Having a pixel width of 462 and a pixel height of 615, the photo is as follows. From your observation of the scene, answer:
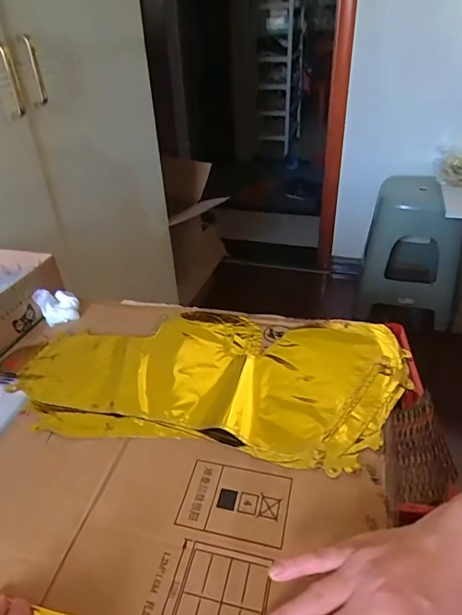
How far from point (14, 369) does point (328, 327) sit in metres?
0.399

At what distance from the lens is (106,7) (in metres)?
1.040

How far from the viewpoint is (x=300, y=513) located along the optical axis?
0.369m

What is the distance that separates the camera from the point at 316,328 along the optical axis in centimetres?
57.1

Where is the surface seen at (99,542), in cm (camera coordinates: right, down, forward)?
(-10.7, 19.2, 35.5)

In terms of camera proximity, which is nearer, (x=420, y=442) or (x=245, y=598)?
(x=245, y=598)

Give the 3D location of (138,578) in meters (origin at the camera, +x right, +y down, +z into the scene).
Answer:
(-0.071, 0.207, 0.331)

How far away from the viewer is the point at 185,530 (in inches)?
14.14

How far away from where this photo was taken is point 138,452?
16.58 inches

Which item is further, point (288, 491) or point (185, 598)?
point (288, 491)

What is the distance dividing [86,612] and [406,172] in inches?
89.82

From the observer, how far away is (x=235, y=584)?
1.063 feet

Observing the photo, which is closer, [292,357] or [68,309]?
[292,357]

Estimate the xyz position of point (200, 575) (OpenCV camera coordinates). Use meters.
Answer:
(-0.024, 0.205, 0.331)

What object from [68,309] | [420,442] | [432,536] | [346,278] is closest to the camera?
[432,536]

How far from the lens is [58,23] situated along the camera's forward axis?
112.9 centimetres

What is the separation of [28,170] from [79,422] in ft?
1.697

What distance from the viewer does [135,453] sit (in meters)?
0.421

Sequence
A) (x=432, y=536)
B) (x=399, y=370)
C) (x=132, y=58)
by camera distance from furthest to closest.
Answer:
(x=132, y=58)
(x=399, y=370)
(x=432, y=536)

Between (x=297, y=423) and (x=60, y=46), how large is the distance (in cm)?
120.3

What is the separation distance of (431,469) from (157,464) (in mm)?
490

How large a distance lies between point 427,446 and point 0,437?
635mm

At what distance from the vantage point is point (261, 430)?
17.13 inches
